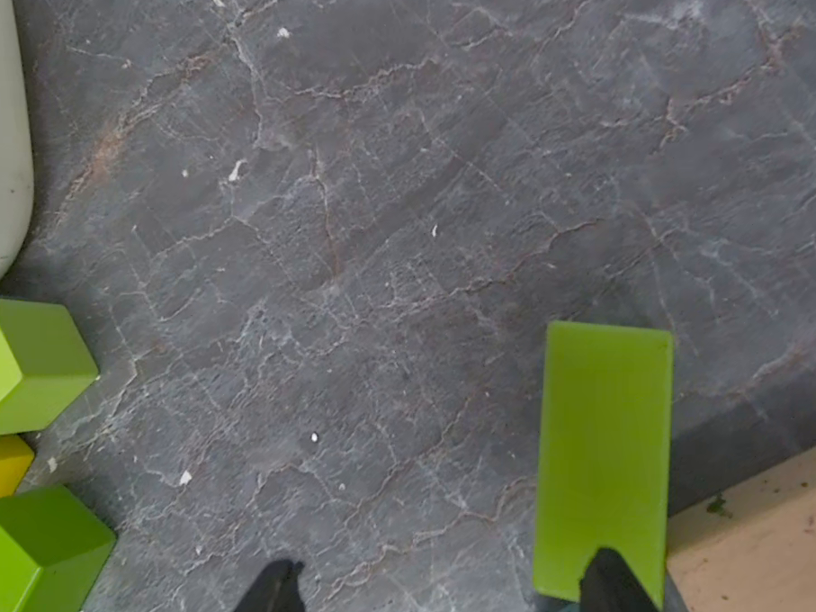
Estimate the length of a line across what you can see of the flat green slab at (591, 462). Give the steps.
True size: about 2.9 cm
Endpoints: (539, 460), (671, 467)
Size in pixels = sqrt((671 - 539)^2 + (467 - 460)^2) = 132 px
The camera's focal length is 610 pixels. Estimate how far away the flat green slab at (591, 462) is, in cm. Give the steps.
Distance from the camera = focal length * true size / size in pixels = 610 * 2.9 / 132 = 13.4 cm
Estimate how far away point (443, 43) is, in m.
0.195
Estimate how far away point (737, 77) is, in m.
0.171
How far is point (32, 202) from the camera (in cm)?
22.6
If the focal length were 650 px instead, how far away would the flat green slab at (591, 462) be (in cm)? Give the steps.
Distance from the camera = focal length * true size / size in pixels = 650 * 2.9 / 132 = 14.3 cm
